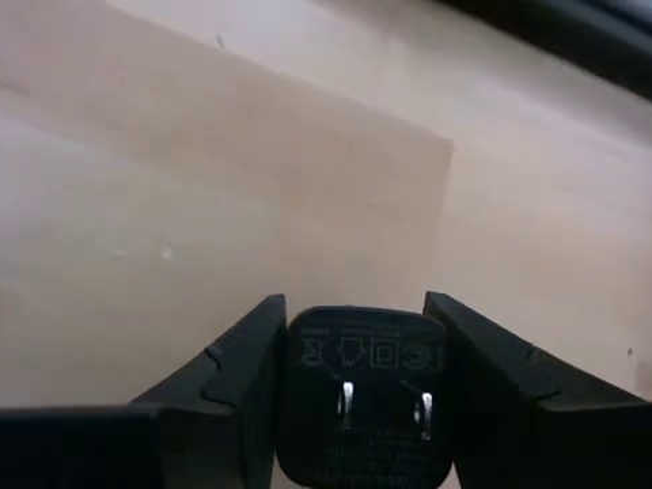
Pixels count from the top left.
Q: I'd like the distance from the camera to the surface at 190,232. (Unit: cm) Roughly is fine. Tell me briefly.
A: Estimated at 13 cm.
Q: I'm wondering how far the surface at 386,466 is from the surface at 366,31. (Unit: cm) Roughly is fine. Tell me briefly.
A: Estimated: 14 cm.
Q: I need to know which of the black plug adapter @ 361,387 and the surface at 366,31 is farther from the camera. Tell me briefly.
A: That's the surface at 366,31.
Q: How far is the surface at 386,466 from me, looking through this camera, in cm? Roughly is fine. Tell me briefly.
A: I'd estimate 8 cm.
